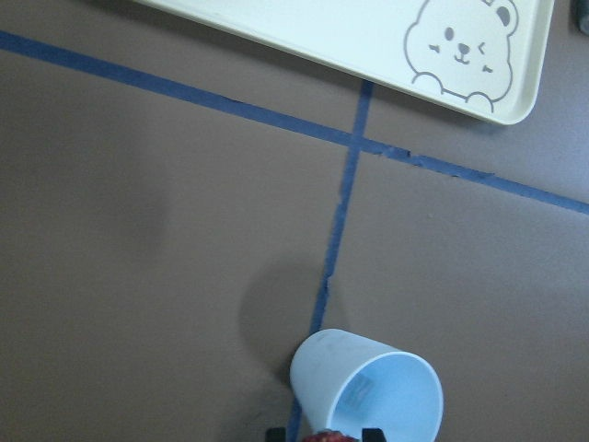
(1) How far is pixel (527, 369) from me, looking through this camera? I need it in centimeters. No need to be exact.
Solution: Around 40 centimeters.
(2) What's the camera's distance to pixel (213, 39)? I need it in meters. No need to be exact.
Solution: It's roughly 0.27 meters from the lens.
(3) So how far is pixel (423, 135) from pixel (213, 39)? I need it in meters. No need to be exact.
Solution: I get 0.17 meters.
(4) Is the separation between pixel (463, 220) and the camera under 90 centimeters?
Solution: Yes.
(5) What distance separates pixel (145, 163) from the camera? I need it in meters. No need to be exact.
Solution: 0.26 meters, roughly.
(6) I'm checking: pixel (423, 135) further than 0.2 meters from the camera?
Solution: Yes.
